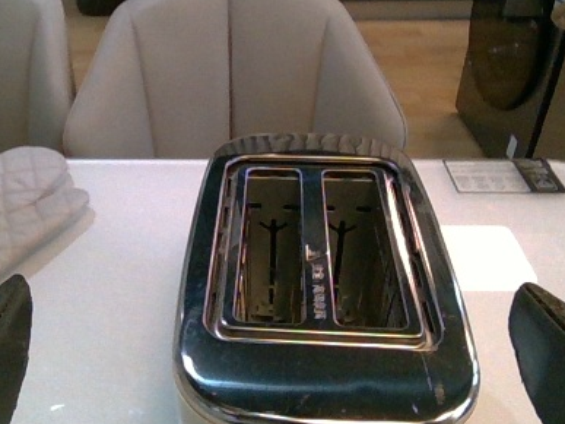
Measured along the approach axis, the fingertips are short of the boxy white chrome-topped toaster near 327,363 by 0.12 meters.
The lateral and vertical move bringing the gripper in line with the boxy white chrome-topped toaster near 327,363 is 0.04 meters to the right and 0.15 meters down.
